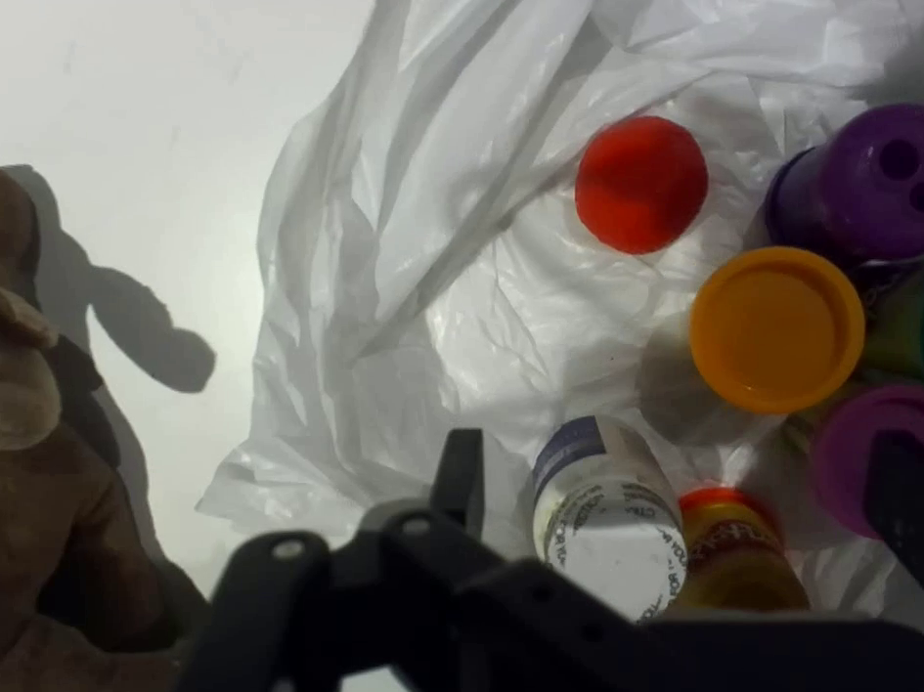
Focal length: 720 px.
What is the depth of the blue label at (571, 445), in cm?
26.3
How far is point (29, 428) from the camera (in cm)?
20.6
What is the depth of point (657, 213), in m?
0.23
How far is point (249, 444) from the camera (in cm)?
21.2
